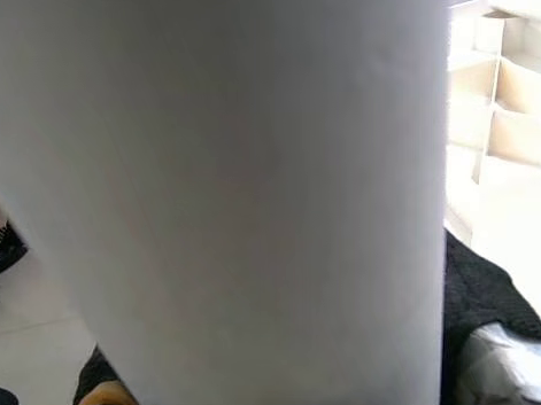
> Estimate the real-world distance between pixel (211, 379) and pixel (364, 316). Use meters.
About 0.022 meters.
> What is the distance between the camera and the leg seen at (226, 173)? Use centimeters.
About 4.7 centimeters.
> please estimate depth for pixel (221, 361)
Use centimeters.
About 6.1 centimeters.
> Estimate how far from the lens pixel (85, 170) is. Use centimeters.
About 4.7 centimeters.
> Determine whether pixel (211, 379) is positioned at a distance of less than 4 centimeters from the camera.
No.
